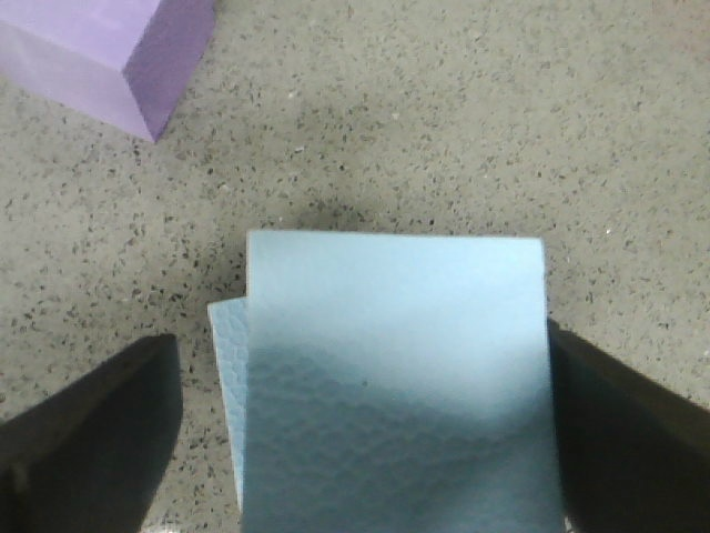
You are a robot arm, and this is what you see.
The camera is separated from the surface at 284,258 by 9.8 centimetres.
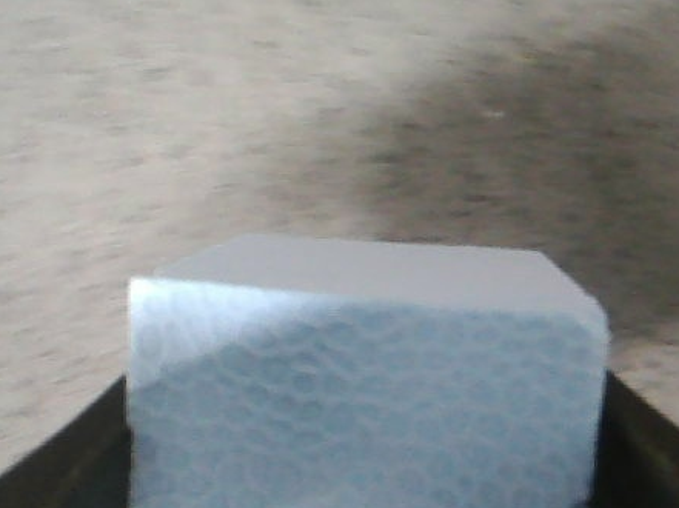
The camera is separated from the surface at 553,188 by 19.1 centimetres.
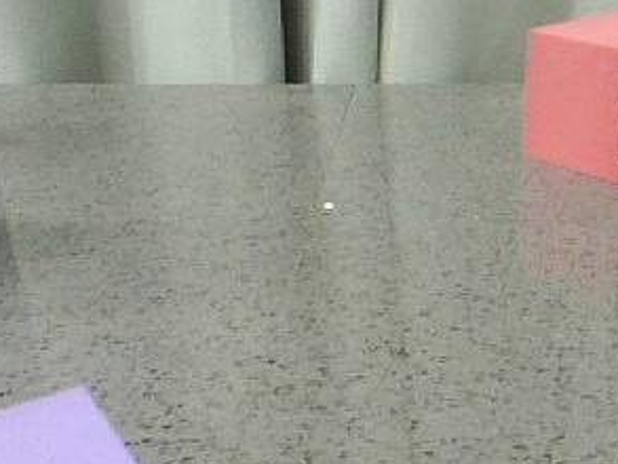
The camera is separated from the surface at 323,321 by 34.7 centimetres.
